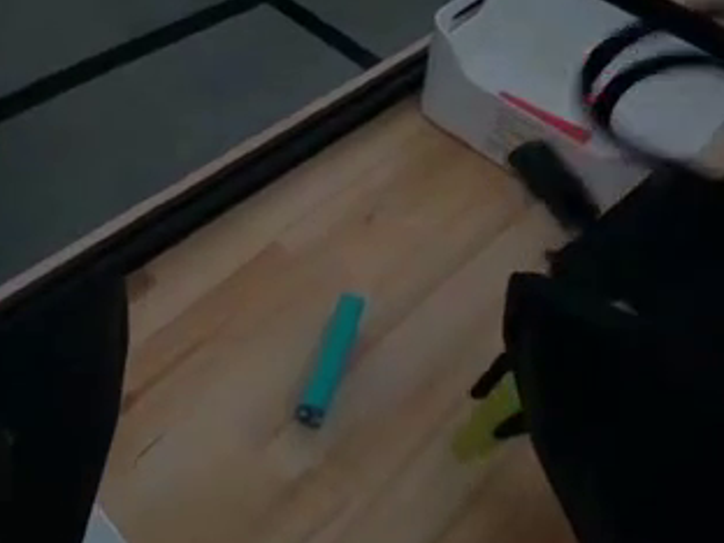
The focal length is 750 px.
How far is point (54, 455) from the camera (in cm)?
7.7
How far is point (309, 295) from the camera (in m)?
0.47
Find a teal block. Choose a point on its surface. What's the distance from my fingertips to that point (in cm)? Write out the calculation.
Where the fingertips would meet: pixel (323, 314), depth ~ 11.0 cm
Teal block: pixel (330, 360), depth ~ 40.8 cm
Ahead = object depth - fingertip depth = 40.8 - 11.0 = 29.8 cm
Right of the fingertips ~ 3.2 cm
Down from the fingertips ~ 7.7 cm
Straight-line distance = sqrt(ahead**2 + right**2 + down**2) = sqrt(29.8**2 + 3.2**2 + 7.7**2) = 30.9 cm
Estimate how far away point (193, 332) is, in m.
0.44
